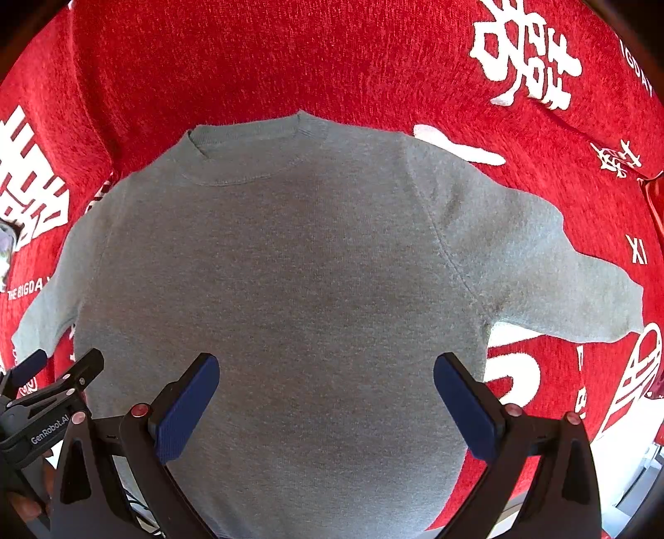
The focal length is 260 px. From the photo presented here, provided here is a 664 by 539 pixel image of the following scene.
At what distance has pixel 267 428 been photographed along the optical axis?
166 mm

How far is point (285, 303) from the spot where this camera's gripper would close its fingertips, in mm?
72

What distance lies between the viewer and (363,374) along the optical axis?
0.173 m

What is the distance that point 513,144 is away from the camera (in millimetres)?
234

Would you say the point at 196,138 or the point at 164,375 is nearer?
the point at 164,375

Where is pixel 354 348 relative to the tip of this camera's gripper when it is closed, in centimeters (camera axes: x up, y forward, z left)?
(-1.3, 5.0, -1.9)

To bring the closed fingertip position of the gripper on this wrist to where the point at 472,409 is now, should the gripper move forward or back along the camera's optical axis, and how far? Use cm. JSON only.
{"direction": "back", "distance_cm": 5.8}

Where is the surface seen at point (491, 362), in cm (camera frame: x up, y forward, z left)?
(-6.8, 16.9, -13.6)

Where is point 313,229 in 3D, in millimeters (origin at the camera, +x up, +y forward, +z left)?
(41, 205, 10)

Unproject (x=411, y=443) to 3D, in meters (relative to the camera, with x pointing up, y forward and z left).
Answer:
(-0.124, 0.157, -0.065)

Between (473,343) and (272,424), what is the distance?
0.546ft

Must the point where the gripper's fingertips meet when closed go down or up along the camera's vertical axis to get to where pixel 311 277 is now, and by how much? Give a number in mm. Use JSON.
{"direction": "up", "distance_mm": 38}

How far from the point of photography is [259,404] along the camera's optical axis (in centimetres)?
17.1

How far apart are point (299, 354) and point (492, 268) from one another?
17.3 cm

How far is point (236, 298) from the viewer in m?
0.194

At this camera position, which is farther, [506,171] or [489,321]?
[506,171]

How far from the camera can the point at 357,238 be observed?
0.201m

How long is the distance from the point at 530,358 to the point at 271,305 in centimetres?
23.5

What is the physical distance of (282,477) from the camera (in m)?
0.155

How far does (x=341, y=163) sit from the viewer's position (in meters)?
0.220

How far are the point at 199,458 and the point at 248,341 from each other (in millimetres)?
119

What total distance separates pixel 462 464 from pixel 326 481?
11.5cm

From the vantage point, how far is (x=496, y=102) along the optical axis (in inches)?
7.72

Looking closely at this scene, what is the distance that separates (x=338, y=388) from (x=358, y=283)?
7.9 centimetres

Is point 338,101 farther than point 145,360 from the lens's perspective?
Yes
